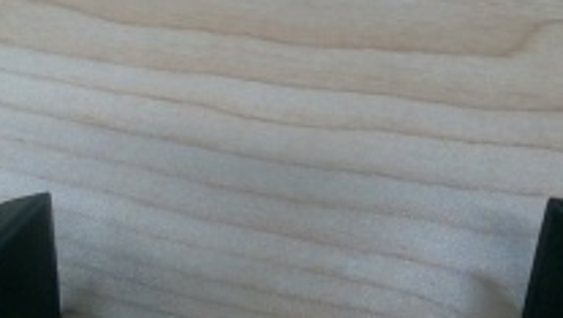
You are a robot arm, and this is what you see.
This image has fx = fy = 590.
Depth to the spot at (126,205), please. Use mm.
111 mm
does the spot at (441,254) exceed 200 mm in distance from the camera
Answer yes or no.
No
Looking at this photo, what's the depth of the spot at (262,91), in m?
0.126 m
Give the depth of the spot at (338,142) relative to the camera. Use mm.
121 mm
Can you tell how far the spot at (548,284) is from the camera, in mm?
87 mm
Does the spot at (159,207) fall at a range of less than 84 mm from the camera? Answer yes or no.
No
